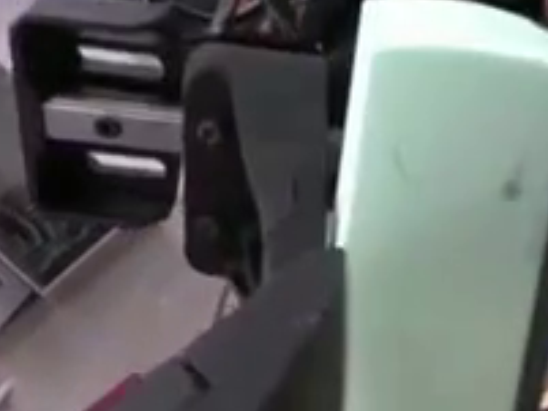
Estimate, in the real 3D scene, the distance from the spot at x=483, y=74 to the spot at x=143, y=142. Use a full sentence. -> The real-world distance between the spot at x=483, y=74 and the spot at x=143, y=142 is approximately 0.115 m.
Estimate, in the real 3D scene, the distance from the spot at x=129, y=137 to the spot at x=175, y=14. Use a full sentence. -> The real-world distance between the spot at x=129, y=137 and the spot at x=175, y=14 is approximately 0.030 m.
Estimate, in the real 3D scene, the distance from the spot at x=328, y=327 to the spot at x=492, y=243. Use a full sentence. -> The real-world distance between the spot at x=328, y=327 and the spot at x=492, y=243 is approximately 0.034 m.
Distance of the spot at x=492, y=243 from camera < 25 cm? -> yes
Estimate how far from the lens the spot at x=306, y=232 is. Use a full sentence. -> The range from the camera to the spot at x=306, y=232 is 0.160 m.
